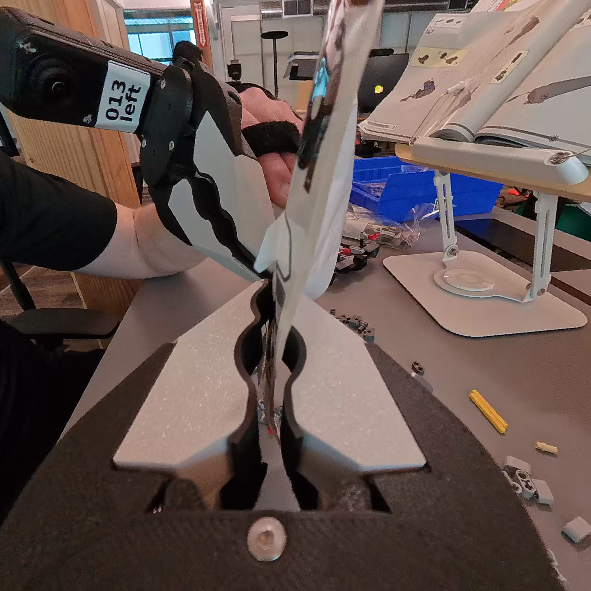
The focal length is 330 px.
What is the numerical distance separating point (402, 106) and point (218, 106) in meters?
0.45

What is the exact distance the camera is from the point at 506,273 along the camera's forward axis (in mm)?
498

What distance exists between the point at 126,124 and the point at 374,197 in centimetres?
57.1

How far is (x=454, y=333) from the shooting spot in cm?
38.1

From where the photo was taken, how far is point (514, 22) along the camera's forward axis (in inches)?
17.65

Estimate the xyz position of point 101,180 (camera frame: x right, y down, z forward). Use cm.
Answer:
(-45.1, -26.1, 73.7)

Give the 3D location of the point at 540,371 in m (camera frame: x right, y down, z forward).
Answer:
(0.229, 0.074, 0.327)

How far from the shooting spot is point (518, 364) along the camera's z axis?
33.6cm

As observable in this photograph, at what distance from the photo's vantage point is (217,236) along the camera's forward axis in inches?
6.88

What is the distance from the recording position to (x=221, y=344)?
0.09 metres

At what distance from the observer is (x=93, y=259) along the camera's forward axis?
1.421 ft

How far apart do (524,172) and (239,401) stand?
0.36 meters

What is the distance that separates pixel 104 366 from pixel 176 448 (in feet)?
1.06

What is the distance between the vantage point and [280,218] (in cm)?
10.5

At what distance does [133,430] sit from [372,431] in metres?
0.05

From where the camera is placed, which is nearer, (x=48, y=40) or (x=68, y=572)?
(x=68, y=572)

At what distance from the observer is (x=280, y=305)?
10.1cm

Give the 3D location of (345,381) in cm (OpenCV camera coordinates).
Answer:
(1.2, 2.2, 8.2)

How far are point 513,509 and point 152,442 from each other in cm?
6.8
